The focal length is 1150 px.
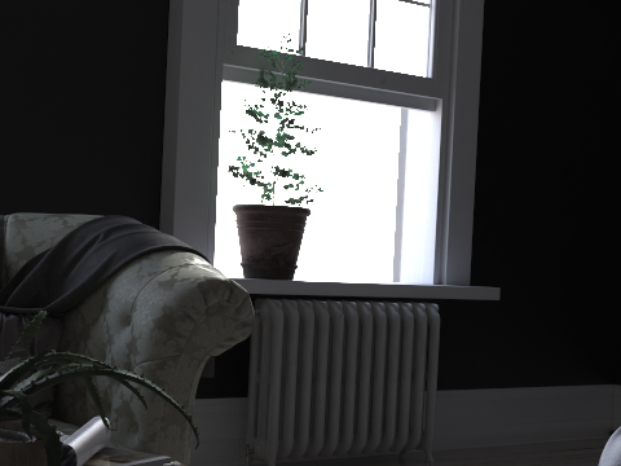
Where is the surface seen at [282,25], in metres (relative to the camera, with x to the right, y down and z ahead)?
(-0.14, -1.00, 5.58)

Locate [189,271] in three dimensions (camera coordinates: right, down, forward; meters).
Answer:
(-0.38, 0.12, 3.62)

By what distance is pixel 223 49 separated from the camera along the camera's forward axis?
211 inches

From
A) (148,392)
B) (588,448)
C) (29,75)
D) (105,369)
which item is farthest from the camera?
(588,448)

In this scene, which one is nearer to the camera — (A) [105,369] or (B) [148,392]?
(A) [105,369]

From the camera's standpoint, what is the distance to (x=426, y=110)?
20.2ft

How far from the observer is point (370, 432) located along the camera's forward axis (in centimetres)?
574

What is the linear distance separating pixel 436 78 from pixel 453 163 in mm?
460

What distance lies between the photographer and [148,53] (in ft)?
17.2

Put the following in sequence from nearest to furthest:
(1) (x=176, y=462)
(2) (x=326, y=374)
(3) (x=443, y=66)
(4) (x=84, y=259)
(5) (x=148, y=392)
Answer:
1. (1) (x=176, y=462)
2. (5) (x=148, y=392)
3. (4) (x=84, y=259)
4. (2) (x=326, y=374)
5. (3) (x=443, y=66)

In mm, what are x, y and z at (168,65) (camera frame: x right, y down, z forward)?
(-649, -766, 5284)

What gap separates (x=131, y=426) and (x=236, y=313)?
1.54 feet

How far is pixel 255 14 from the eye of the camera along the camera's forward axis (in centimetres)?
549

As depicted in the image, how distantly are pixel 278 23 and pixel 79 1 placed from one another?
3.28 ft

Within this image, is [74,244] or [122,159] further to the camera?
[122,159]

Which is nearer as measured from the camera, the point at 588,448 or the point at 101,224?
the point at 101,224

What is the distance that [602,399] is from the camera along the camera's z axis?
7057 millimetres

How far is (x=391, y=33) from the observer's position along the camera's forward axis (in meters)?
5.98

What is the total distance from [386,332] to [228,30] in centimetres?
162

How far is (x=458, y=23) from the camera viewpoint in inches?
243

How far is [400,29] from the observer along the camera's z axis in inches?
237

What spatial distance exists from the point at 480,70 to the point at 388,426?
2.02 meters

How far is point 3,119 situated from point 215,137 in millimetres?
982
